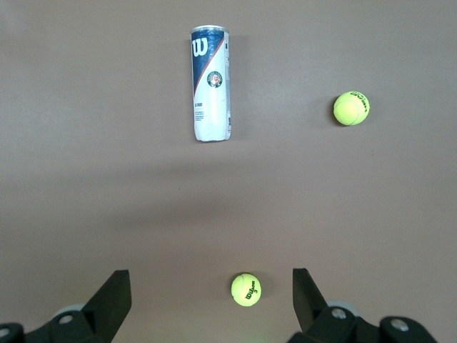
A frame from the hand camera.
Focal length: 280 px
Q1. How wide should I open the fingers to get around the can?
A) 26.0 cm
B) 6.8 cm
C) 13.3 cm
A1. B)

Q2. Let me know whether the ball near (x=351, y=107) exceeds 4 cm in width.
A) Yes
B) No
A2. A)

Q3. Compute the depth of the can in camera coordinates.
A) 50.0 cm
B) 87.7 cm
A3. A)

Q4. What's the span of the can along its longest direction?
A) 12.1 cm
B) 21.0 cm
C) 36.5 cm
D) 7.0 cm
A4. B)

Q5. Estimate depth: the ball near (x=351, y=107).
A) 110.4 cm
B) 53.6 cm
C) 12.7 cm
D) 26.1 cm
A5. B)

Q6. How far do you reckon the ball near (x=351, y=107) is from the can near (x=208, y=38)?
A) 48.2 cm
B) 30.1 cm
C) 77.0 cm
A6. B)

